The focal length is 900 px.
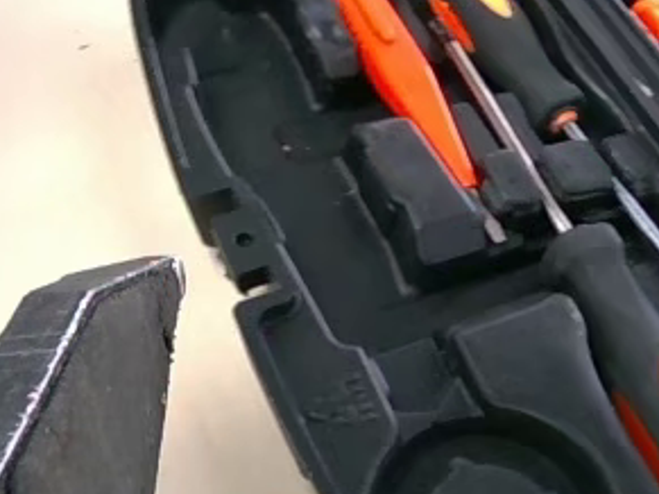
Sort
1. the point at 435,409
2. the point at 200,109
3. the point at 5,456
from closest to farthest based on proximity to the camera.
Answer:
1. the point at 5,456
2. the point at 435,409
3. the point at 200,109

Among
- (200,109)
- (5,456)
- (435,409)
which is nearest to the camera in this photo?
(5,456)

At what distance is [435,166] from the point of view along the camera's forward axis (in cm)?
24.9

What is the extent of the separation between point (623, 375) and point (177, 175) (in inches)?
4.92

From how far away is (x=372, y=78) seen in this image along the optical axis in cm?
27.5

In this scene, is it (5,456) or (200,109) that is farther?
(200,109)

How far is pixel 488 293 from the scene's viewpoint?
0.238 m

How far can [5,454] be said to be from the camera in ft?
0.199

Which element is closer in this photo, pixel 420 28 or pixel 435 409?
pixel 435 409

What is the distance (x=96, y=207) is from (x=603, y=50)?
15.7 cm

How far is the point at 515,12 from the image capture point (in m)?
0.284

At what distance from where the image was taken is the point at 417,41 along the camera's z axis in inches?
11.29

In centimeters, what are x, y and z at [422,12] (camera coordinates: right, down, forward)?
(3.1, -7.7, 29.6)

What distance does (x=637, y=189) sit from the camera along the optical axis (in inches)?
9.79

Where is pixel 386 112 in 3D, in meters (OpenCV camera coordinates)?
(0.018, -0.042, 0.277)

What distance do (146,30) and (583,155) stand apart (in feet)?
0.433

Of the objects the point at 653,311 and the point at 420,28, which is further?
the point at 420,28

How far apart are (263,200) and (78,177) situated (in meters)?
0.055

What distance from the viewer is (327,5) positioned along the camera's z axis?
0.947 feet

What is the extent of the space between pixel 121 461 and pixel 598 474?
14.5 cm

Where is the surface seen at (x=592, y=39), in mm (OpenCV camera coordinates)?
(82, -64, 273)

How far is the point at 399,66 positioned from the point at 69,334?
212 mm

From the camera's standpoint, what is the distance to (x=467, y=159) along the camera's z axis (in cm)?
25.6
